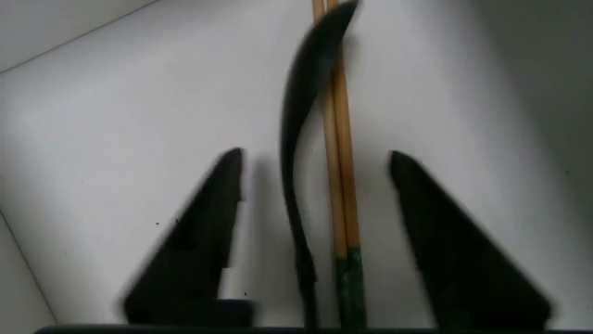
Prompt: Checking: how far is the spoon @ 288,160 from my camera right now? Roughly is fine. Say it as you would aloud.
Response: Fifteen centimetres

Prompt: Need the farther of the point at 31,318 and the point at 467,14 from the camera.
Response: The point at 467,14

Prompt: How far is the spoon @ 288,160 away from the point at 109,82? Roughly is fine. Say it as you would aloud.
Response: Eleven centimetres

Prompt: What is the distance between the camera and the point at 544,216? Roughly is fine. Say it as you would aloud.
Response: Seventeen centimetres

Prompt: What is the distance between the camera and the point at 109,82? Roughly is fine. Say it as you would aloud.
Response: Seventeen centimetres

